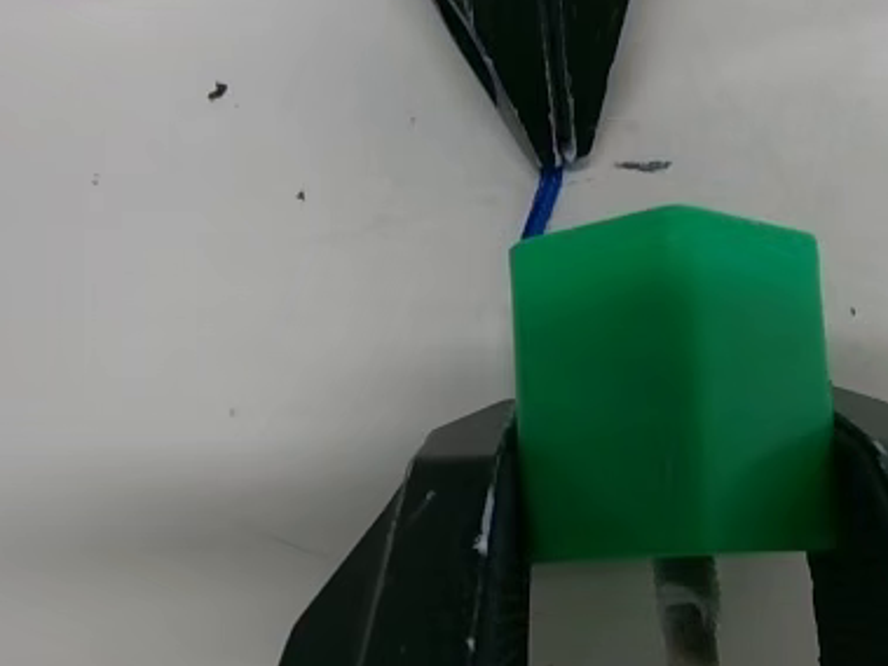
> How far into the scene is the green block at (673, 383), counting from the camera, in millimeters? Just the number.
76
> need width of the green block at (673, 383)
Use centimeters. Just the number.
2.8
